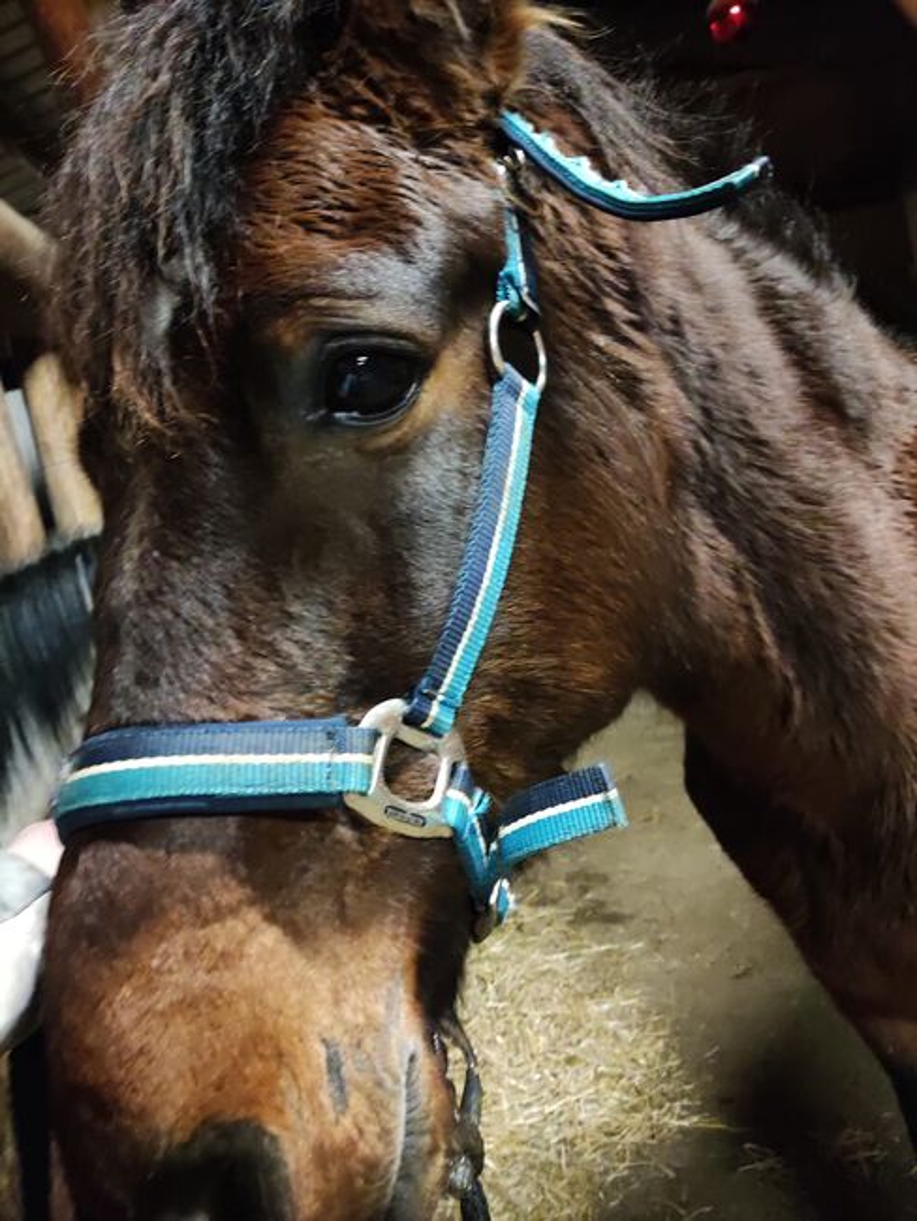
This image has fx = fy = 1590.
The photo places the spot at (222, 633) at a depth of 65.8 centimeters.
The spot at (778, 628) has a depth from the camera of 80.7 centimeters.
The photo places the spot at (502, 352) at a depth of 71.2 centimeters.
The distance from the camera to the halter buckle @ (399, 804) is 66.7 centimeters.
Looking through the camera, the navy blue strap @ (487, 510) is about 69.0 centimeters away.
